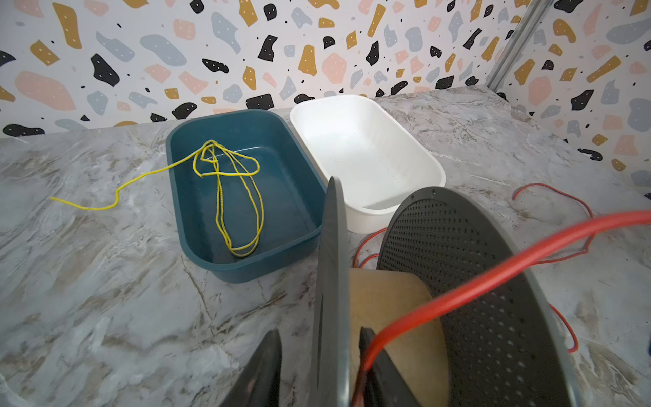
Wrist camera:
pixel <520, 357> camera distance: 7.5 cm
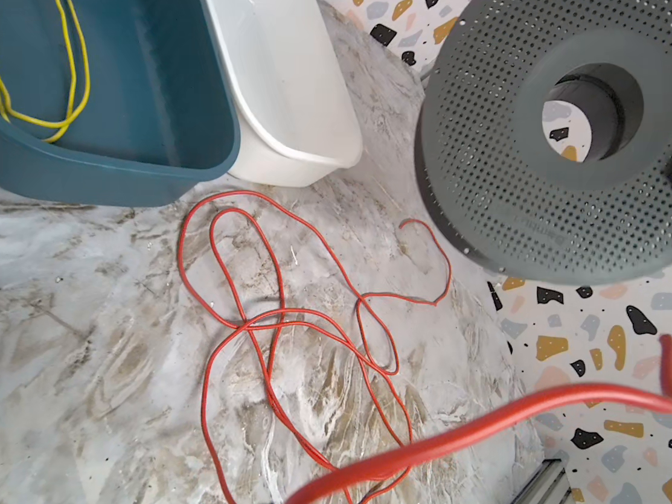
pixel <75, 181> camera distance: 20.3 cm
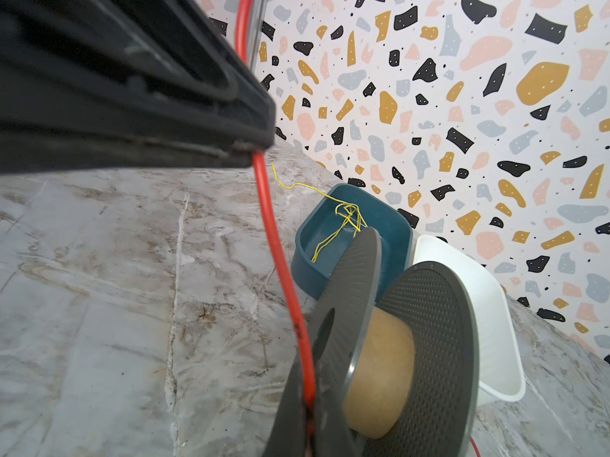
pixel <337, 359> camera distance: 15.1 cm
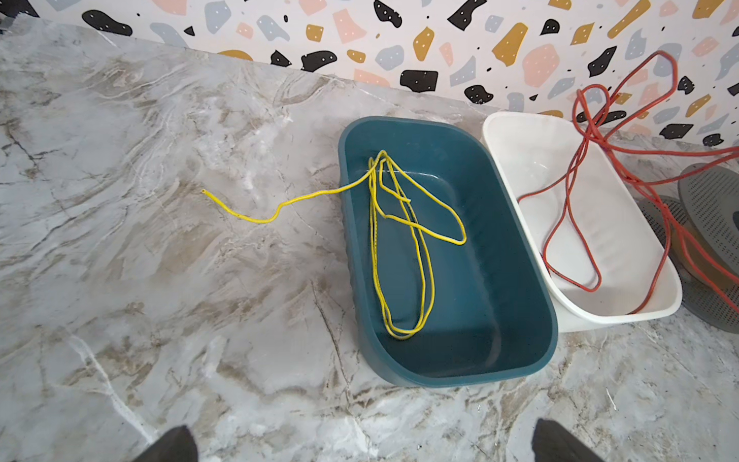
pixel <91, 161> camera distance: 31.7 cm
